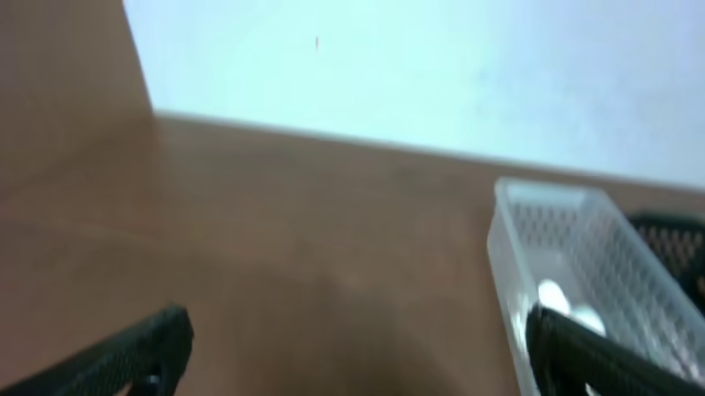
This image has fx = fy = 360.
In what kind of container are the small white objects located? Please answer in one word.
Basket

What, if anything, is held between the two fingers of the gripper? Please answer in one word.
Nothing

What is the depth value of the spot seen at (552, 296)? Reply in plain English.
Approximately 37.2 cm.

I want to know how far the spot at pixel (227, 329) is from the camera. Reply in plain English.
About 34.4 cm from the camera.

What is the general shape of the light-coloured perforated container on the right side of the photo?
Roughly rectangular

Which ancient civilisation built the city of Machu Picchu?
Machu Picchu was built by the Inca civilisation.

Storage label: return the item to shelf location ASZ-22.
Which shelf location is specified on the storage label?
ASZ-22

